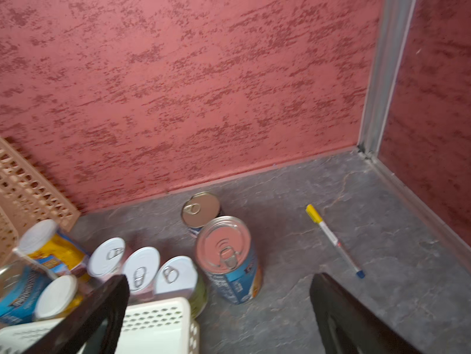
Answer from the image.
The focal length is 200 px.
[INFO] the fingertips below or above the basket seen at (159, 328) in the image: above
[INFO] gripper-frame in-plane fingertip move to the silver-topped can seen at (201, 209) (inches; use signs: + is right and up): -1.2, -4.8
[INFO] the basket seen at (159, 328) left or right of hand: left
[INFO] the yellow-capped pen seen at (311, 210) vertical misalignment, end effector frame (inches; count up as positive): -6.0
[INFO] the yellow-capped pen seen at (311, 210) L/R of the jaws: right
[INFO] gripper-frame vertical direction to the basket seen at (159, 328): down
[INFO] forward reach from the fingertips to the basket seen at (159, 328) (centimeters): 12.3
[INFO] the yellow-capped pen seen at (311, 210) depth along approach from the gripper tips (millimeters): 263
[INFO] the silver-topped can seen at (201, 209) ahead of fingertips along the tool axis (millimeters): 226
